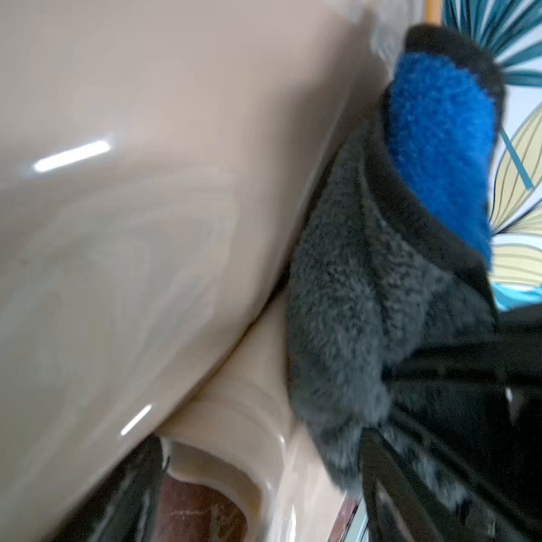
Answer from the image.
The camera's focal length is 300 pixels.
What does the arm have to do, in the gripper's frame, to bring its fingertips to the blue cloth at <440, 134>? Measure in inches. -> 2.1 in right, 3.2 in up and 1.3 in forward to get there.
